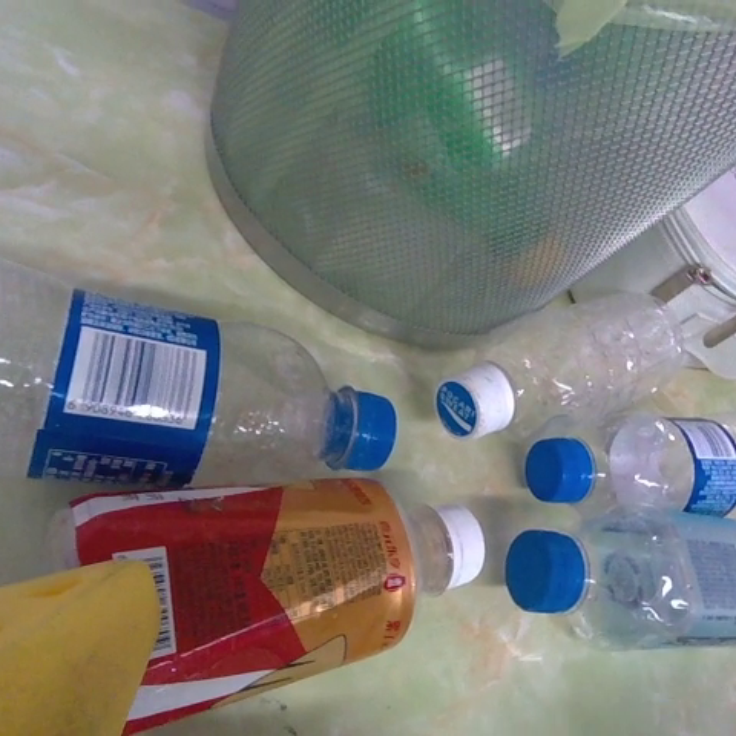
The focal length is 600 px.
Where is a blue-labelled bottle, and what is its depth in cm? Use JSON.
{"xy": [647, 578], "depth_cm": 24.3}
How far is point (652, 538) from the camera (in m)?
0.253
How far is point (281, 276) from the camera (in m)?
0.282
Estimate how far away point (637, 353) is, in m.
0.311
